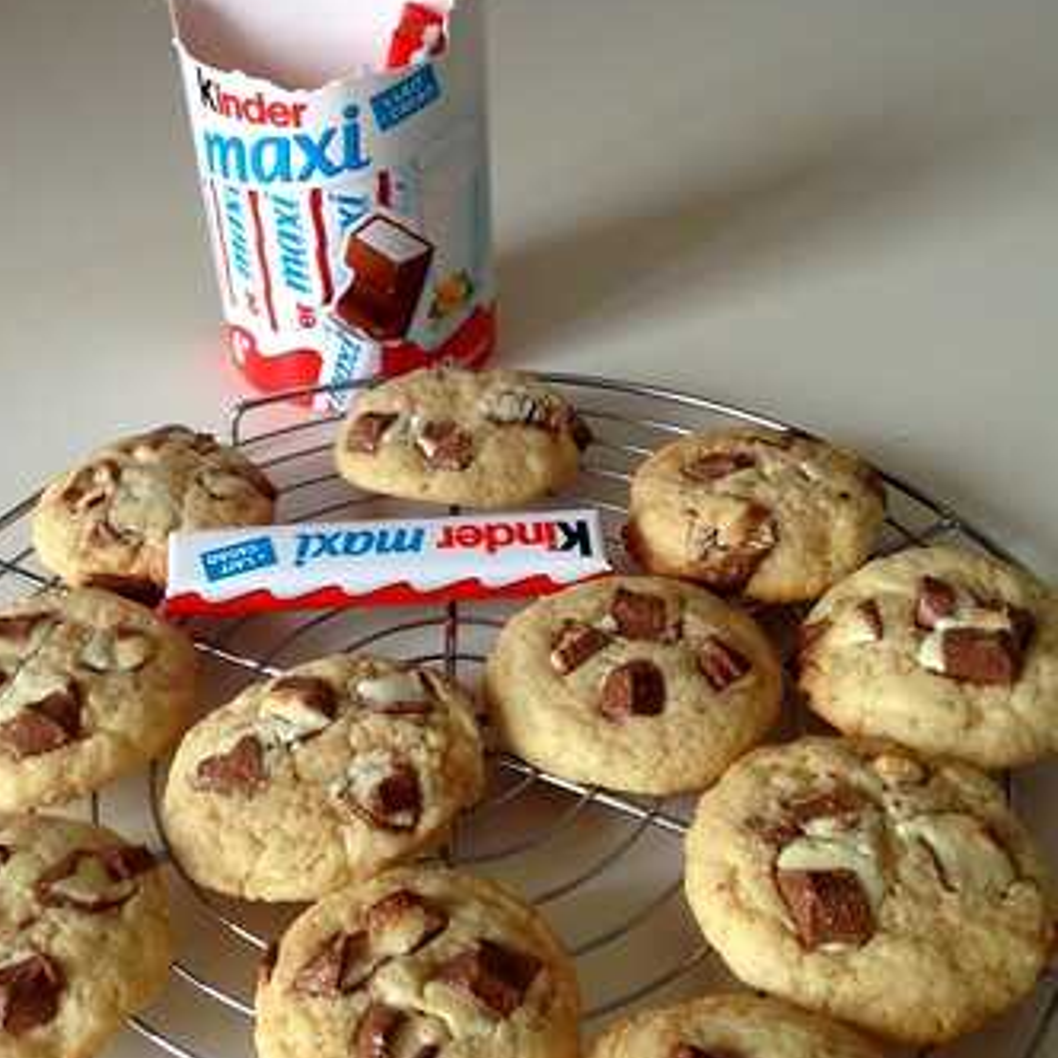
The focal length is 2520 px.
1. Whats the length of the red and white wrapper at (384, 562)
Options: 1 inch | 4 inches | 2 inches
4 inches
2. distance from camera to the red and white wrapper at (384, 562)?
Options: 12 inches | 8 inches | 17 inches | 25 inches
25 inches
